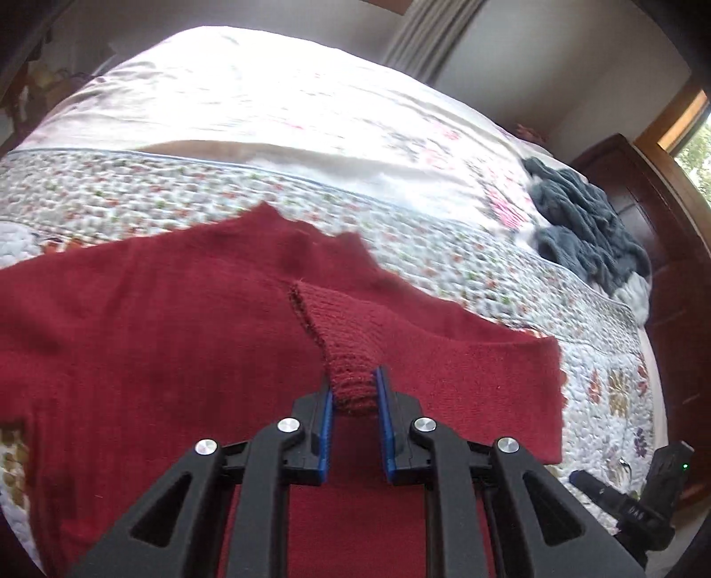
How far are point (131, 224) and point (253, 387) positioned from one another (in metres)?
0.213

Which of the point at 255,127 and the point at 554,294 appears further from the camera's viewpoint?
the point at 554,294

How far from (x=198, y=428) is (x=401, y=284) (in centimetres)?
22.8

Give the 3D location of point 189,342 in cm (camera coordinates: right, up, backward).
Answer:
(-12.2, -2.9, -17.3)

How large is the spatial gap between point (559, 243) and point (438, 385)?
0.499 meters

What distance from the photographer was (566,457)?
0.808 feet

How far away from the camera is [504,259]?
36.9 centimetres

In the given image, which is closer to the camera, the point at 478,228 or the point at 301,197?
the point at 301,197

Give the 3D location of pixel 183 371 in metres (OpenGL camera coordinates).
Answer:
(-0.123, -0.049, -0.163)

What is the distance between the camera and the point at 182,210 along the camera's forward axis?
0.760 feet

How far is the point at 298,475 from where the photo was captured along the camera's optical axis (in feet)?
0.215

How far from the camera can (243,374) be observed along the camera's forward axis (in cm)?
17.6

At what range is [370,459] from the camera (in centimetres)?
17.0

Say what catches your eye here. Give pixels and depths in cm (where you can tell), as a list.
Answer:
- dark red knit garment [156, 320]: 16.8 cm
- dark wooden cabinet [658, 249]
- rumpled grey-blue cloth [591, 231]
- quilted bed [400, 214]: 35.1 cm

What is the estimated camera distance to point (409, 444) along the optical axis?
74mm

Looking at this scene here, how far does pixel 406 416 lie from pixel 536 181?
0.919 metres

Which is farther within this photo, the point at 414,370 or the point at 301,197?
the point at 301,197

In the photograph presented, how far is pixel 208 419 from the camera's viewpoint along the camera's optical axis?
15.4 cm
